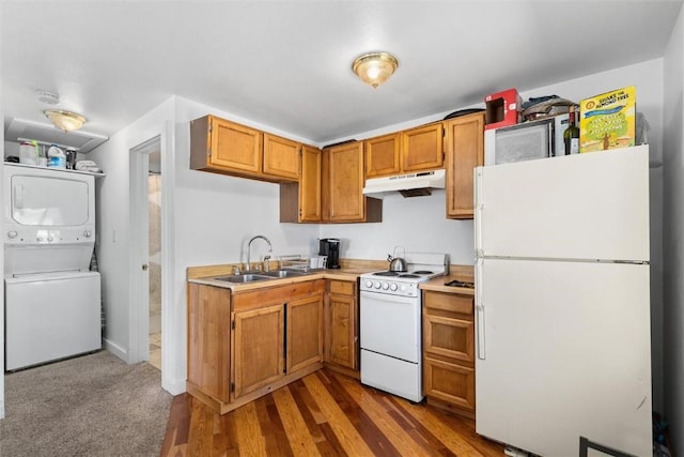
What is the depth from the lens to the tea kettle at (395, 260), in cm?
312.7
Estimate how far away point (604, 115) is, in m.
1.71
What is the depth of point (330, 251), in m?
3.69
